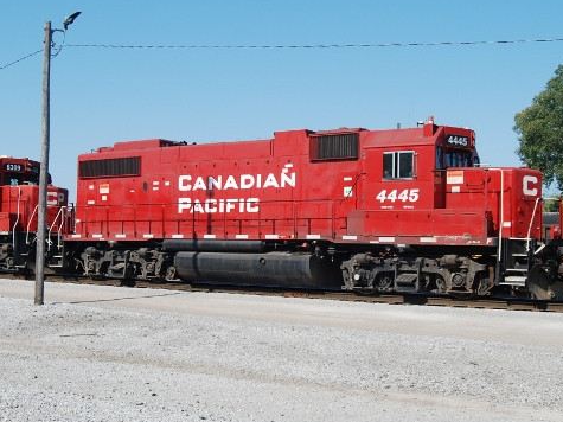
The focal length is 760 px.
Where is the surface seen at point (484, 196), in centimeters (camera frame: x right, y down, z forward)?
(441, -32, 1674)

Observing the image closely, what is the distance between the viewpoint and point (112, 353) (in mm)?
11098

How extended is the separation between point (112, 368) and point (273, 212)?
34.3 ft

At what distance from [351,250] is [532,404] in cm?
1098

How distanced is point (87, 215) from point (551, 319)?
14.7 m

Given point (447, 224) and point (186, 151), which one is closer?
point (447, 224)

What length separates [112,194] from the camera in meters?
23.1

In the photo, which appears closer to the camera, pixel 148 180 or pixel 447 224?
pixel 447 224

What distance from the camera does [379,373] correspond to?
9341 mm

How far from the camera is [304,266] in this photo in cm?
1877

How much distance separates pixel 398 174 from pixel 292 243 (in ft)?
11.4

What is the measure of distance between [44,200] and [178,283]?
19.8 feet

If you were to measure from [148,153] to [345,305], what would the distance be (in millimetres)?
8891

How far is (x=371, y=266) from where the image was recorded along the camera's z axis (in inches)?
715

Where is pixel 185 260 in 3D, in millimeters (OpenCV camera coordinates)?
(-2632, 1349, 20857)

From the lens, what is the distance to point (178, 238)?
2112cm

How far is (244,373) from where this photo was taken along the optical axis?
9641 millimetres

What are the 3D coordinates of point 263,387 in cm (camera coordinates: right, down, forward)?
(-21, 204, 880)

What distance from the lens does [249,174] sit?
20515 millimetres

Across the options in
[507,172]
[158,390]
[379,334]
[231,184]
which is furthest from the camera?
[231,184]

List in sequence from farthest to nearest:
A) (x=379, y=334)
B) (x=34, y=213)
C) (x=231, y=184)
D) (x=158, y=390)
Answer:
(x=34, y=213) > (x=231, y=184) > (x=379, y=334) > (x=158, y=390)

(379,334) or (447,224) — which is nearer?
(379,334)

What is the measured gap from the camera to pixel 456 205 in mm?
17136
